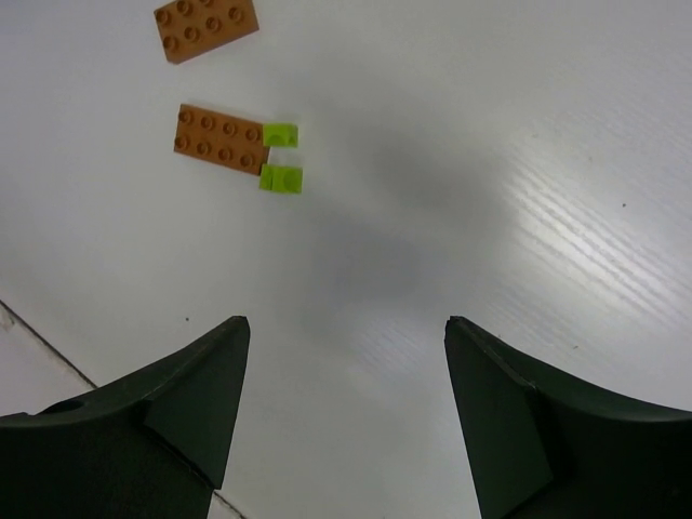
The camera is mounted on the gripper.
- Quick one: depth of the spot at (136, 438)? Answer in a sentence.
- It's 72 millimetres away.
- What's the camera depth reading for the spot at (585, 105)? Answer in a sentence.
- It's about 216 millimetres away.
- Tell me how far into the scene the spot at (514, 57) sits, measured from the camera. Answer in a sentence.
- I'd say 221 millimetres.
